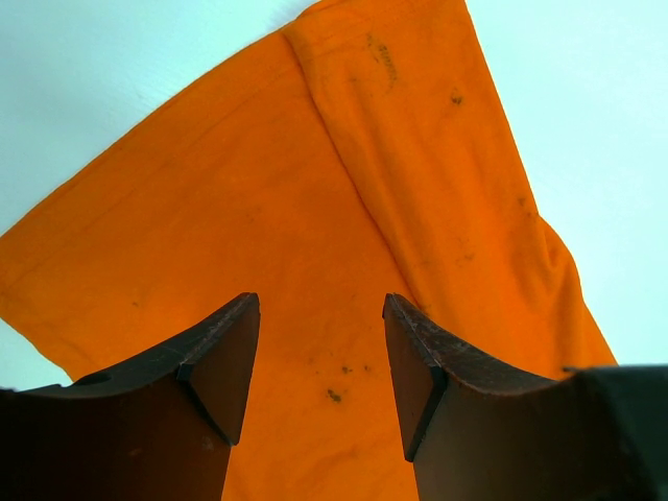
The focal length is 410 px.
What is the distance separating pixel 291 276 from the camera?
0.824 feet

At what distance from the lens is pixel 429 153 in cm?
24.1

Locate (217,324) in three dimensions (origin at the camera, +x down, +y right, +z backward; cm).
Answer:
(1.8, -3.2, -11.1)

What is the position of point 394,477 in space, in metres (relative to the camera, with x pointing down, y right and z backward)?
(0.159, 0.041, -0.292)

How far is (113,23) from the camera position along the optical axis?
0.212 m

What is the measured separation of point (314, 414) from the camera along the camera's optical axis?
272 millimetres

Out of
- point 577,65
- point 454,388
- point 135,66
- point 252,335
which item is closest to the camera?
point 454,388

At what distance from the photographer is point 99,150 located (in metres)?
0.223

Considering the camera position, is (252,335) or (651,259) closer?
(252,335)

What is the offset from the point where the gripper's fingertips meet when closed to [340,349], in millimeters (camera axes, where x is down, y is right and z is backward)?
(44, 8, -116)

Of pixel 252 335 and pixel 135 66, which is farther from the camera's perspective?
pixel 135 66

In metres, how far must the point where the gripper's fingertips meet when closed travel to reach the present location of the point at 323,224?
0.104

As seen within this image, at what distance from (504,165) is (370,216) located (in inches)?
3.48

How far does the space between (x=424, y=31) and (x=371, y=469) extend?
0.285 meters

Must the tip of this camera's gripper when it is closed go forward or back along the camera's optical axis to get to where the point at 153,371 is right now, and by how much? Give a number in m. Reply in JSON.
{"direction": "back", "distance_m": 0.070}

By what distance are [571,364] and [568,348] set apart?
0.014 m

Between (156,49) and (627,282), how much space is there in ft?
1.118

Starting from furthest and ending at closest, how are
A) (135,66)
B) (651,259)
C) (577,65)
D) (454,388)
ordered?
1. (651,259)
2. (577,65)
3. (135,66)
4. (454,388)

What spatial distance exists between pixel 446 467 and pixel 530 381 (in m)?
0.023

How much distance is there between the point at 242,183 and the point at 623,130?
24.8cm

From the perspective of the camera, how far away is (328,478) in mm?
284

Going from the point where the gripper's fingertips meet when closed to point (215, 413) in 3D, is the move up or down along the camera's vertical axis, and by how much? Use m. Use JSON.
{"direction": "down", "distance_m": 0.022}

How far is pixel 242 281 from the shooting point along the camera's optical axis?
0.812ft

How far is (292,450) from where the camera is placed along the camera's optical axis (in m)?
0.275

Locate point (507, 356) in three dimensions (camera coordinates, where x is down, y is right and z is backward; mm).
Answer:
(69, 117, -279)

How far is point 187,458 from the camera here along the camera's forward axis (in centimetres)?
8.0

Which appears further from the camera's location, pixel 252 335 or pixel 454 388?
pixel 252 335
